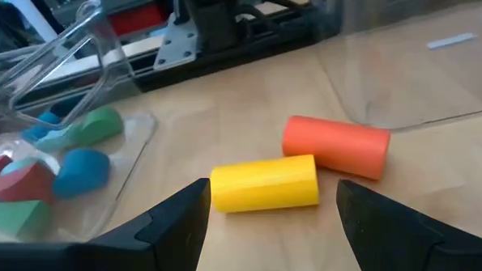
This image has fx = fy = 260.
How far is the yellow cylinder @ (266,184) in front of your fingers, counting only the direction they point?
Still 35 millimeters.

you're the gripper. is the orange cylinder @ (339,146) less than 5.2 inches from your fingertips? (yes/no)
Yes.

